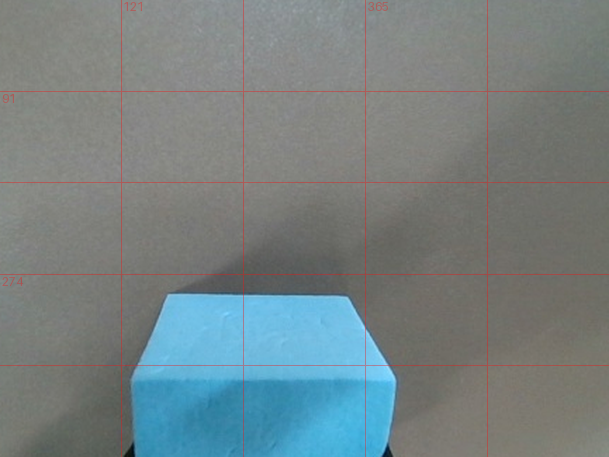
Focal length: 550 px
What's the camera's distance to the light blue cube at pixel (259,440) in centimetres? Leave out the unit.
12.3
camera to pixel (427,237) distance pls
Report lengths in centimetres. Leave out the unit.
17.8
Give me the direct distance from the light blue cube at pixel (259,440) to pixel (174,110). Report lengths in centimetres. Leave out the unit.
9.7
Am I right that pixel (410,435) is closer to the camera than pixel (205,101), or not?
Nope
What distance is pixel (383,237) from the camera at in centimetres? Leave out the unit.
17.7
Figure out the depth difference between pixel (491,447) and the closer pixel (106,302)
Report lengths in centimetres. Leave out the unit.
2.6
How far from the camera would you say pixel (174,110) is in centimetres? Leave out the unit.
16.3
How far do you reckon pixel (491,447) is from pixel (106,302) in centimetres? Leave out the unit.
14.6
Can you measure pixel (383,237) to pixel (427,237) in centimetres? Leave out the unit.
1.5
